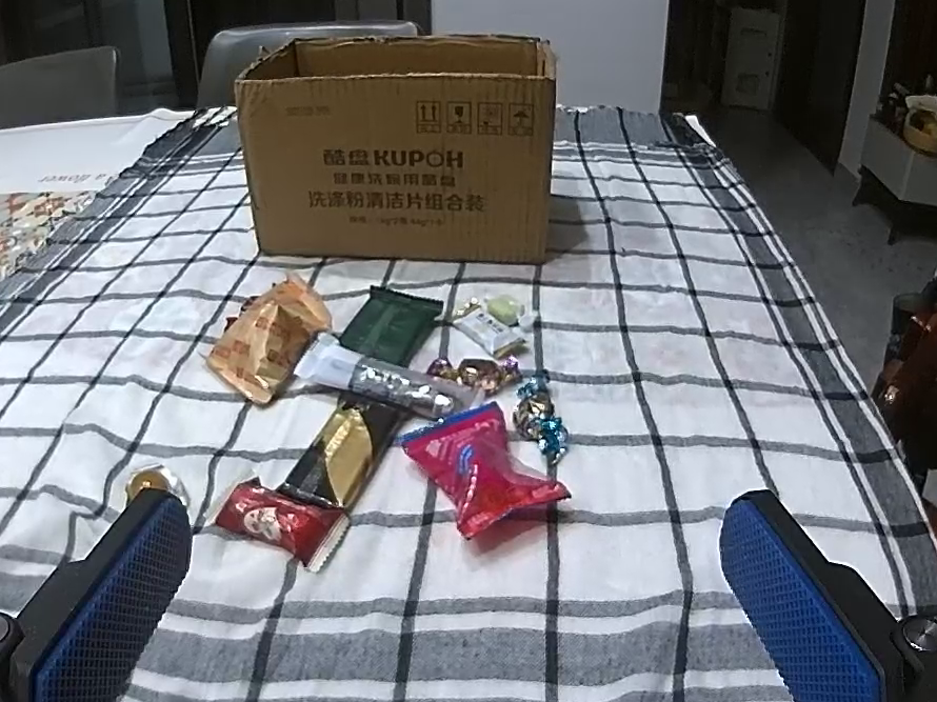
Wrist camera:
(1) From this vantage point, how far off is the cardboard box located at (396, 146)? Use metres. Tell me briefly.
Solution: The distance between the lens and the cardboard box located at (396, 146) is 0.451 metres.
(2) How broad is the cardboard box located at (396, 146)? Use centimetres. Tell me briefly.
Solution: The cardboard box located at (396, 146) is approximately 22.6 centimetres in width.
